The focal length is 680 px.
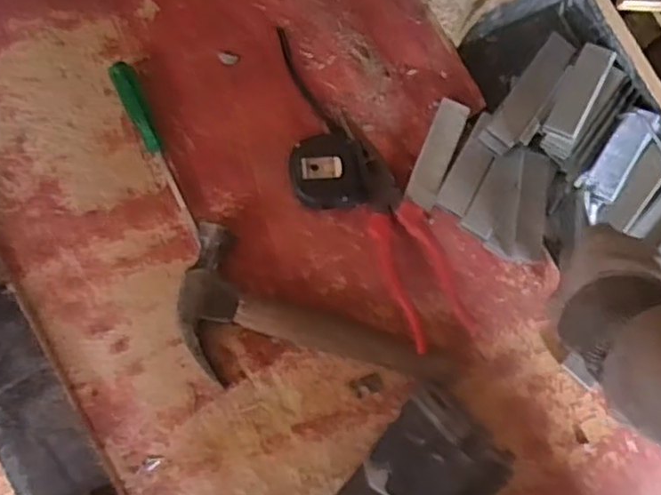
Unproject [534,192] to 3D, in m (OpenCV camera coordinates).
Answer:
(0.180, -0.049, 0.591)

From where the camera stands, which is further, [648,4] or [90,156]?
[648,4]

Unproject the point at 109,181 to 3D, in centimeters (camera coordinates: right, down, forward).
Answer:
(-19.5, -5.9, 61.5)

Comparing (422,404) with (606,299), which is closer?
(606,299)

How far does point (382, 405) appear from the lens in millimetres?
593

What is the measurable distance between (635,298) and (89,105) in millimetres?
481

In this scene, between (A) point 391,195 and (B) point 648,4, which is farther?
(B) point 648,4

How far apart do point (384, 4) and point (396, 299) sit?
0.897 ft

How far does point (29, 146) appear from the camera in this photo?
61.5cm

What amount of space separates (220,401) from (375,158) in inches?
9.72

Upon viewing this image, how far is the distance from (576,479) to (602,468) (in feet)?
0.084

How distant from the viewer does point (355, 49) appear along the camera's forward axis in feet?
2.046

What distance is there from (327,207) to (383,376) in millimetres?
155

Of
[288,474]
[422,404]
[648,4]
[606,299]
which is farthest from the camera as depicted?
[648,4]

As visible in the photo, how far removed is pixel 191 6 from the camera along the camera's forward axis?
0.625 m

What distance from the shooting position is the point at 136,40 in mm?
624

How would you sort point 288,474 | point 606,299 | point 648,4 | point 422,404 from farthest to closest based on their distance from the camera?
1. point 648,4
2. point 288,474
3. point 422,404
4. point 606,299

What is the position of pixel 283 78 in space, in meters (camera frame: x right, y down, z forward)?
(-0.043, -0.155, 0.620)

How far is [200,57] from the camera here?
61.9 cm

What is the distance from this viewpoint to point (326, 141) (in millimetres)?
581

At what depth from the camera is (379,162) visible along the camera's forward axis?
1.956ft

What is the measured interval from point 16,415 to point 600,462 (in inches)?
19.45

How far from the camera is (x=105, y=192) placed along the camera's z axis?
24.21 inches
